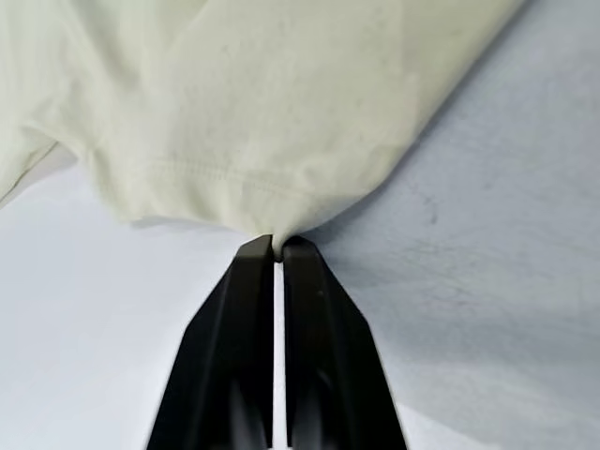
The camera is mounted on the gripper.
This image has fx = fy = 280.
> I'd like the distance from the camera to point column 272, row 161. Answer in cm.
8.7 cm.
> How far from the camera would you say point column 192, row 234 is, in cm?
11.7 cm.
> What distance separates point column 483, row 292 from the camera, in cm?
7.7 cm.
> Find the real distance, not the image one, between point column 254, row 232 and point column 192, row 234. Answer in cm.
3.7 cm.
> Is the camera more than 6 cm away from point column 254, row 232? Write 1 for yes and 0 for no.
1
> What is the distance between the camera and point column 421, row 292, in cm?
8.4 cm.
